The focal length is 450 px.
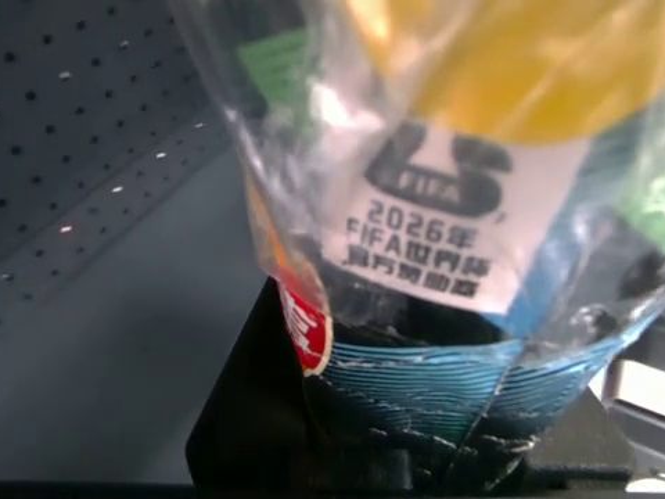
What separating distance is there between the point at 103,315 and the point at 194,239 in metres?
0.095

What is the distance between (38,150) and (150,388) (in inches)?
6.73

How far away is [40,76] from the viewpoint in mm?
278

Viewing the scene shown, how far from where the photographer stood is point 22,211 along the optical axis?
30.5 cm

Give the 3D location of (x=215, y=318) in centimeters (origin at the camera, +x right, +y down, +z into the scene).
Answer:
(-8.9, 5.2, 34.6)

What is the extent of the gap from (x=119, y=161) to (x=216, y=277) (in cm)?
11.8

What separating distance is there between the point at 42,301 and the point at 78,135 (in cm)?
12.9

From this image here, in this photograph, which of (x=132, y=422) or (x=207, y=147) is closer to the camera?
(x=132, y=422)

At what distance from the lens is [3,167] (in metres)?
0.282

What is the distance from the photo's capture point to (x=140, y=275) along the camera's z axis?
36.6 centimetres

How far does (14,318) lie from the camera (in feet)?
1.084

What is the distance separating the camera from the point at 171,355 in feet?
1.053

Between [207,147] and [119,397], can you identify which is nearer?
[119,397]

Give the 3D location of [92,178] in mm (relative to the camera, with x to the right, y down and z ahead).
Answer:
(-179, -53, 342)

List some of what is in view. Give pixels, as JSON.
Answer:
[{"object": "held canister", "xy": [459, 208]}]

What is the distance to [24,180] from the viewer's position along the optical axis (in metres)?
0.297

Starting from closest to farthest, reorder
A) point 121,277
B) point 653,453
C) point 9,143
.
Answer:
point 9,143 < point 121,277 < point 653,453

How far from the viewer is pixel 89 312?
1.116 feet
